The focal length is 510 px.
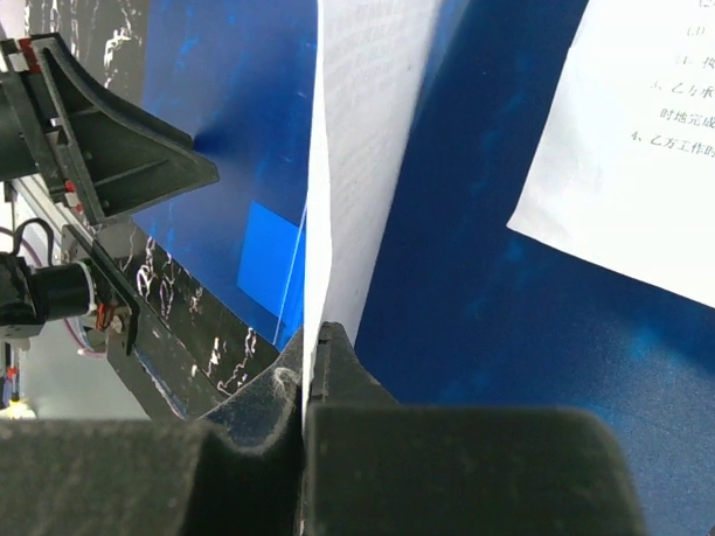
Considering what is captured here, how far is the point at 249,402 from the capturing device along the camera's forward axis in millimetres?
84

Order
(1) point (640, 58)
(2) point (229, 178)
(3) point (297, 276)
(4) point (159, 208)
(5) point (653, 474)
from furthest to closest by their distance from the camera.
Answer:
1. (4) point (159, 208)
2. (2) point (229, 178)
3. (3) point (297, 276)
4. (5) point (653, 474)
5. (1) point (640, 58)

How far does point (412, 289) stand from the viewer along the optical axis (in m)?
0.281

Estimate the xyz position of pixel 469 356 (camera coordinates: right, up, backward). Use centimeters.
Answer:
(5.8, -4.6, -26.4)

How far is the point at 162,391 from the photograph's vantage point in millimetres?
510

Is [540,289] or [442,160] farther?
[442,160]

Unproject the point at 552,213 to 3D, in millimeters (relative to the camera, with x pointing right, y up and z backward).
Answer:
(84, 24, -222)

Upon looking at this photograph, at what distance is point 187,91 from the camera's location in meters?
0.403

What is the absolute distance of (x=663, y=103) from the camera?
188 mm

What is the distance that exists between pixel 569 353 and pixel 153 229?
0.386 m

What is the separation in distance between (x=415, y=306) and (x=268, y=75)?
0.184 m

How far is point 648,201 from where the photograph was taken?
0.195m

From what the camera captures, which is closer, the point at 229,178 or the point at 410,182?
the point at 410,182

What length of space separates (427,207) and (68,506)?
24.9 cm

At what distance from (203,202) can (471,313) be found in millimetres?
249

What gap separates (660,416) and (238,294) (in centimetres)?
28.9

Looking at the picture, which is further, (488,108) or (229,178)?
(229,178)

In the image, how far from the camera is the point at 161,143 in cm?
30.5

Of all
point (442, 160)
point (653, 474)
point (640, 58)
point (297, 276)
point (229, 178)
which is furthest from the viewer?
point (229, 178)

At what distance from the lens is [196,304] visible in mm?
442

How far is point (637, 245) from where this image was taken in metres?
0.200

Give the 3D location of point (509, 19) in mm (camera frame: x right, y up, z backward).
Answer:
(67, 110, -225)

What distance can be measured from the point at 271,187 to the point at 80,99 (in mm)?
126
